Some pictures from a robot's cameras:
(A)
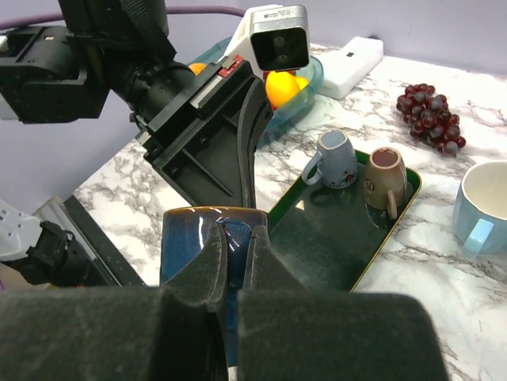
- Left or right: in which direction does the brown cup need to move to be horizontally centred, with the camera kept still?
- left
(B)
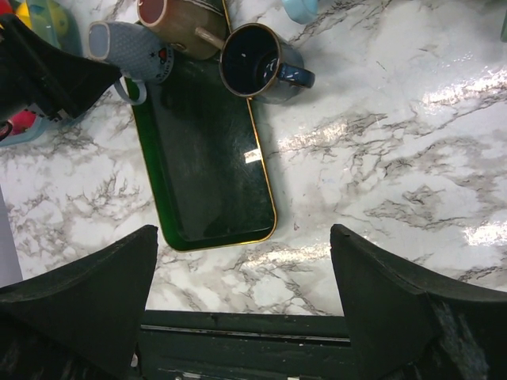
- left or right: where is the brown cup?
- left
